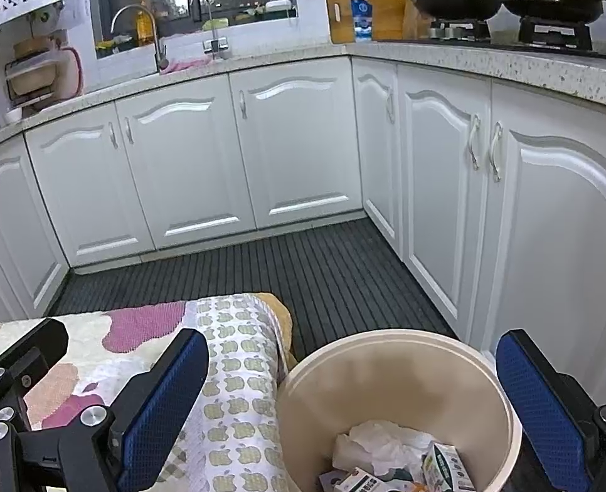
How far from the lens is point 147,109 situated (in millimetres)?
1320

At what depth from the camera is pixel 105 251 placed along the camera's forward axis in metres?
1.562

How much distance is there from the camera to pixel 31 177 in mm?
1310

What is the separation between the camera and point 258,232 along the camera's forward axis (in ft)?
5.411

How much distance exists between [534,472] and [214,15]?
2.249 metres

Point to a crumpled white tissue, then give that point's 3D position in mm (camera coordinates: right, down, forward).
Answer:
[381,440], at (104, 275, 490)

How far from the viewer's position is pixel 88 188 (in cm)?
142.6

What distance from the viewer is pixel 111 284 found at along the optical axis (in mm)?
1499

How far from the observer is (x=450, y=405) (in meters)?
0.460

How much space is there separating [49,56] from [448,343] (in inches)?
81.61

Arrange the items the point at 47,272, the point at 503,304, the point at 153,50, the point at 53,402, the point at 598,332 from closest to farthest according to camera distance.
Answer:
1. the point at 53,402
2. the point at 598,332
3. the point at 503,304
4. the point at 47,272
5. the point at 153,50

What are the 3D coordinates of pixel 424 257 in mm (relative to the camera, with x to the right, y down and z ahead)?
(347, 34, 1075)

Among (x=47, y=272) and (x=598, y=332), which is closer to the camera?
(x=598, y=332)

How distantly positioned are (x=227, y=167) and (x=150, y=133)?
0.337 meters

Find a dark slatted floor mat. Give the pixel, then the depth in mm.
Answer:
(344,274), 1357 mm

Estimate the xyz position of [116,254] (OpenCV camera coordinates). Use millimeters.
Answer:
(-828, 45, 1582)

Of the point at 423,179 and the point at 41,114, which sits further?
the point at 41,114

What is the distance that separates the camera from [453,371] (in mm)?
435

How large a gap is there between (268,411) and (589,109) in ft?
1.634

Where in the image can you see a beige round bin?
[502,407]
